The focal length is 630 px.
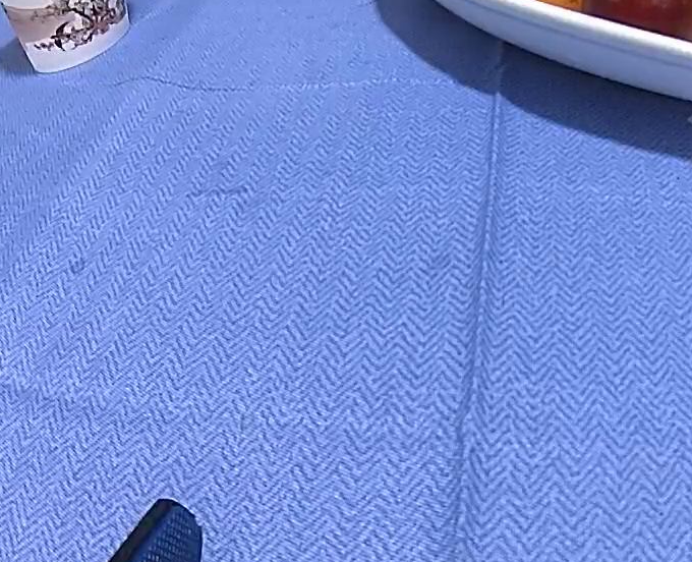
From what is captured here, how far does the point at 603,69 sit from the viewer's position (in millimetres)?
166

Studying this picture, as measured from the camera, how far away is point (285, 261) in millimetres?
157

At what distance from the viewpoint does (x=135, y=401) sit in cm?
13.5

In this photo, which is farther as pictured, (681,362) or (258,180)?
(258,180)

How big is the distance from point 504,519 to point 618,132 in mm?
126

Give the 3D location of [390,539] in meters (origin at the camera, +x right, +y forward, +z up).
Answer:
(0.007, 0.108, -0.047)

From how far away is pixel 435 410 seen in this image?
124 millimetres

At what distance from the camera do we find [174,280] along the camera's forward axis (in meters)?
0.157

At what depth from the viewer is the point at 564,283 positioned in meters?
0.141

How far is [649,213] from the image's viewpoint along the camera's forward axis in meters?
0.152

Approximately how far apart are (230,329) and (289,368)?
0.019m

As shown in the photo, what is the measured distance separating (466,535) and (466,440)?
20 mm

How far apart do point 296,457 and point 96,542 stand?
0.153ft

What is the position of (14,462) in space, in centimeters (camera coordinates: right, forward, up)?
(-7.9, 12.8, -4.0)

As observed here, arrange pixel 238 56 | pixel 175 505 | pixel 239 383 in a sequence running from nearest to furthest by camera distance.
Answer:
pixel 175 505 < pixel 239 383 < pixel 238 56

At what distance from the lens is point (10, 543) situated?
115 mm

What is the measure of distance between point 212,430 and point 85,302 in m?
0.057

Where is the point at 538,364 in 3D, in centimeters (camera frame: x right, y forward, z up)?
(4.1, 12.7, -1.8)

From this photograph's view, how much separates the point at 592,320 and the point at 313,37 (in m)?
0.161

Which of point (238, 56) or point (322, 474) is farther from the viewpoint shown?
point (238, 56)

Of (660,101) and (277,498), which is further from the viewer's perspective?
(660,101)

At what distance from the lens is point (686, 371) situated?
0.397ft

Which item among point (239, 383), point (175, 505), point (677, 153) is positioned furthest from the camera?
point (677, 153)
